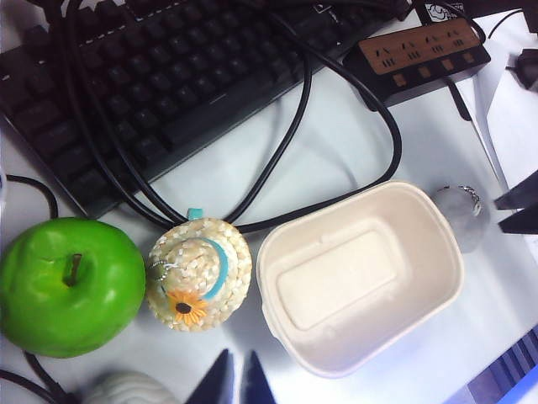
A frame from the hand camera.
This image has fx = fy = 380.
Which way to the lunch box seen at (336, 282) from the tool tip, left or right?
From what I can see, right.

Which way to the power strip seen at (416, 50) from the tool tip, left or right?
From what I can see, right.

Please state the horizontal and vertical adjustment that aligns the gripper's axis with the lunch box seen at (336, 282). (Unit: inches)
It's 2.4 inches to the right and 5.7 inches down.

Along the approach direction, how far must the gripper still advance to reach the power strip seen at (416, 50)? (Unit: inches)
Something like 15.9 inches.

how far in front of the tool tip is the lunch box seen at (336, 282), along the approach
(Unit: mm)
I'd say 196 millimetres.

